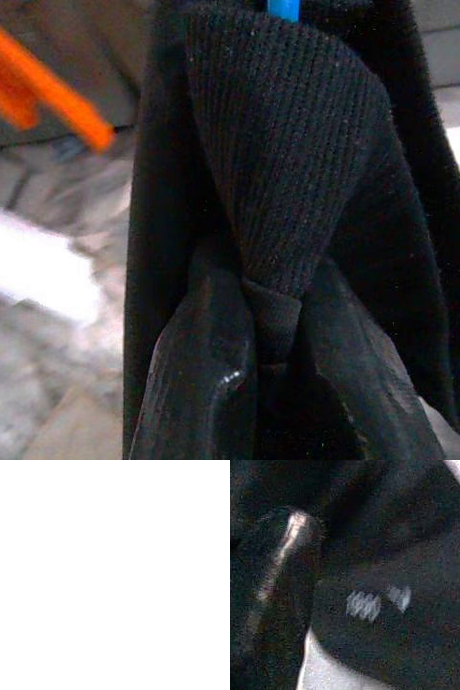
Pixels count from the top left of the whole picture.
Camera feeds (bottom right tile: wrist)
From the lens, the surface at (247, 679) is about 0.062 m away.
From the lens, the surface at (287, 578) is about 0.077 m away.
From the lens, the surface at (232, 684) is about 0.061 m away.
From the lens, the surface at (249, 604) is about 0.066 m away.
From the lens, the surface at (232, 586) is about 0.070 m away.
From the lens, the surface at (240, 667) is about 0.061 m away.
